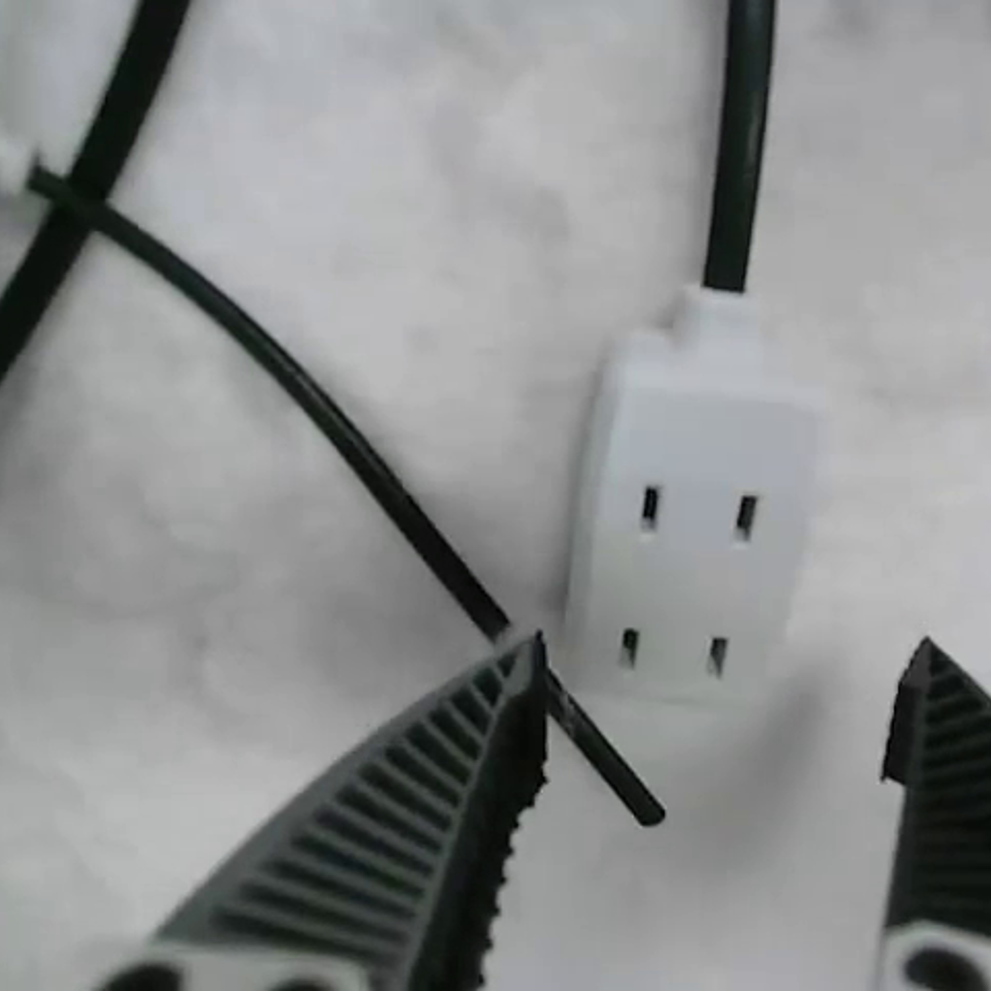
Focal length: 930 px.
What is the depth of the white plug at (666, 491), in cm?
13.3
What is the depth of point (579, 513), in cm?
13.9
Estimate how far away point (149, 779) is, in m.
0.168
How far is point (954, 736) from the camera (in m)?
0.103
